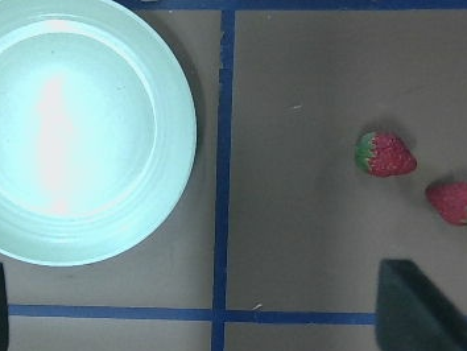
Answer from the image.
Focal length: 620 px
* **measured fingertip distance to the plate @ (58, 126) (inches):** 11.7
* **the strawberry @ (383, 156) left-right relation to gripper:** right
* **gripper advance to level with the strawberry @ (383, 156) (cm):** 25.7
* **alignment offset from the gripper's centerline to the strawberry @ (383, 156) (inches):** 5.6 to the right, then 1.4 down
